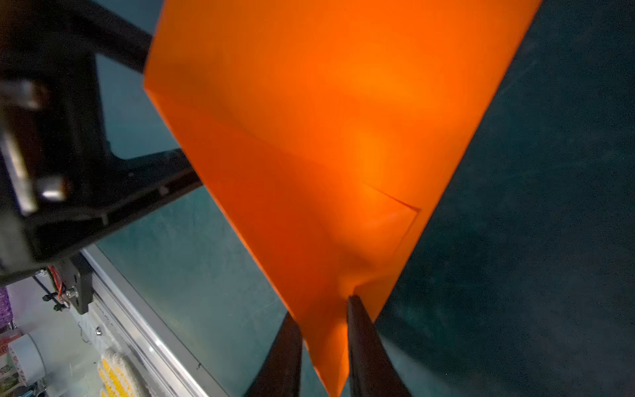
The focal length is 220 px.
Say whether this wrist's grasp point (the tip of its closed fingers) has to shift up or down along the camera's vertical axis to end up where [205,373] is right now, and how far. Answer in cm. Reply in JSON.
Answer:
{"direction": "down", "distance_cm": 9.0}

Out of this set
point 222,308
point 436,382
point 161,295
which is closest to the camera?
point 436,382

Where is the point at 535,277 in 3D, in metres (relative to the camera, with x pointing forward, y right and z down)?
(0.069, 0.067, 0.027)

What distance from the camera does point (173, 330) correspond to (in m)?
0.186

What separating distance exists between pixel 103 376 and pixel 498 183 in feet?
1.378

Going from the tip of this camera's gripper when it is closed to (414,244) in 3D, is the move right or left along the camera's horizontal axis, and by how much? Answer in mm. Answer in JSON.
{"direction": "right", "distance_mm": 36}

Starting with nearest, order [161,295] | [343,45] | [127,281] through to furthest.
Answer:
[343,45]
[161,295]
[127,281]

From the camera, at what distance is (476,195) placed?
0.234ft

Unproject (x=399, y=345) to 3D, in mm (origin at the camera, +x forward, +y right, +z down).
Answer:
(93, 34, 63)

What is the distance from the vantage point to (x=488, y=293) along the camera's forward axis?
0.075 metres

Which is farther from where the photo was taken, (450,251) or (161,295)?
(161,295)

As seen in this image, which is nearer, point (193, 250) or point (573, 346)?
point (573, 346)

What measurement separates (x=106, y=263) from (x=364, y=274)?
274mm

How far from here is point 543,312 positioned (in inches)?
2.72

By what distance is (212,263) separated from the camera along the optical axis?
142mm

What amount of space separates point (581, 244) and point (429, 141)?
0.161ft

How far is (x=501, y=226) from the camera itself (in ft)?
0.229

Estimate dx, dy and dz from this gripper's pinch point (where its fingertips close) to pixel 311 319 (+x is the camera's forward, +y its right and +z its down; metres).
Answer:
(-0.002, -0.002, 0.002)

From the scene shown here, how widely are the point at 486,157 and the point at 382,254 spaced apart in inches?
1.83

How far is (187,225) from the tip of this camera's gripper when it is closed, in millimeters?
105

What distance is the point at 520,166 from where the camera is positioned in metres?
0.065

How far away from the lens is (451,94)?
0.213 feet

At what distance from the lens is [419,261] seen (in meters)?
0.083

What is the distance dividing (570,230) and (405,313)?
0.058 metres

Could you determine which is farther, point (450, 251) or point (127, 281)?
point (127, 281)

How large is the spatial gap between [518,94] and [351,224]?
0.207 feet

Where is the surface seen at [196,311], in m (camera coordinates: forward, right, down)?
(0.163, -0.091, 0.087)
